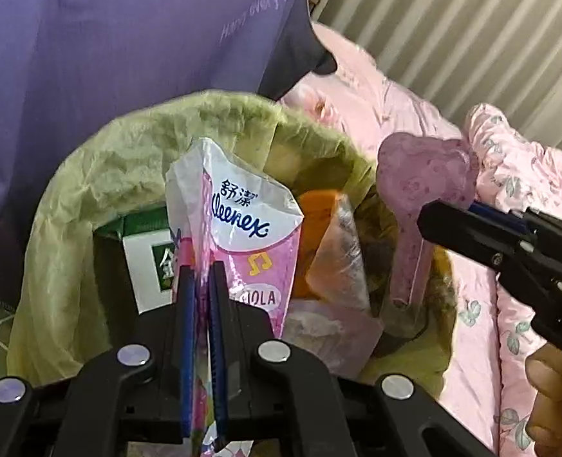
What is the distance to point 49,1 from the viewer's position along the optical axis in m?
0.16

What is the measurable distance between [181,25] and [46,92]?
186 millimetres

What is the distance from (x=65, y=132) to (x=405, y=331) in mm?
245

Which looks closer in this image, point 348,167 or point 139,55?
point 348,167

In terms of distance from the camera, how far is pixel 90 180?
159 mm

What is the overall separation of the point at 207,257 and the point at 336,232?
0.365 ft

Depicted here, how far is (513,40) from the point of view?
153.7cm

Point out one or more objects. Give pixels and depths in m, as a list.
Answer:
- pink Kleenex tissue pack [246,235]: 0.146 m
- yellow-green bag [98,183]: 0.163 m
- green carton [147,261]: 0.187 m

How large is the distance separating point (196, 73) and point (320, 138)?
0.898 ft

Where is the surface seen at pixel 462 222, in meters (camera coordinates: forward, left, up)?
(0.153, -0.076, 0.001)

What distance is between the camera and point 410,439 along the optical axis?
0.189 feet

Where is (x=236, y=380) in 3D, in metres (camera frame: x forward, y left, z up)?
(0.075, 0.008, -0.031)

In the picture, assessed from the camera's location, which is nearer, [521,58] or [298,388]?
[298,388]

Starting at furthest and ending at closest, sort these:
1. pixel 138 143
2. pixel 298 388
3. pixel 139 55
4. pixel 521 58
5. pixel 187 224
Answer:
pixel 521 58
pixel 139 55
pixel 138 143
pixel 187 224
pixel 298 388

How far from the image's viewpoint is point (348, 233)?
0.22 m

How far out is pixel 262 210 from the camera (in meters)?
0.15

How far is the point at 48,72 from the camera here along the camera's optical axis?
186mm

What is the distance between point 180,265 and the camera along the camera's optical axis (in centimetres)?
11.5
